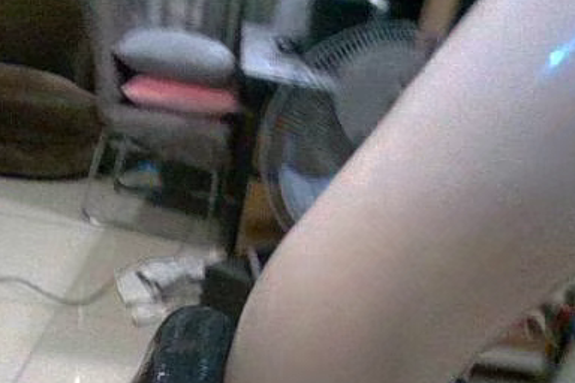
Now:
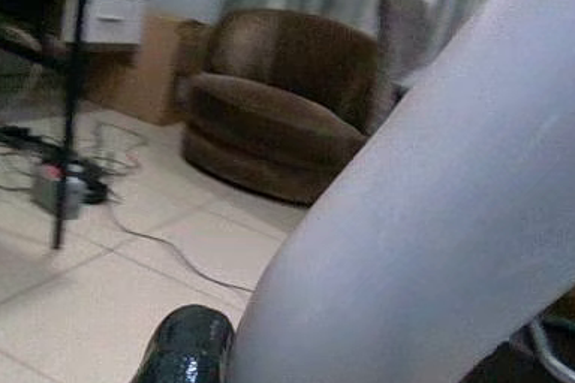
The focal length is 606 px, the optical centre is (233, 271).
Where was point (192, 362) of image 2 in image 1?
on the gripper
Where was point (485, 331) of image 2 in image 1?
on the gripper
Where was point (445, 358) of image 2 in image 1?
on the gripper
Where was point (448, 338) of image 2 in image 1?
on the gripper
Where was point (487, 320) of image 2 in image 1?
on the gripper
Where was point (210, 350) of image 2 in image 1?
on the gripper
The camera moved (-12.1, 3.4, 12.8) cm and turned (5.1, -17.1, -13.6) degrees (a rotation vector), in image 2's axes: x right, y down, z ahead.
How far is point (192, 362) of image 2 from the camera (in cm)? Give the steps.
In image 1: it moves with the camera, so can't triangulate
Estimated depth: about 7.0 cm
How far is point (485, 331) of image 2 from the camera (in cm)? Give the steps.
In image 1: it moves with the camera, so can't triangulate
Estimated depth: about 6.1 cm
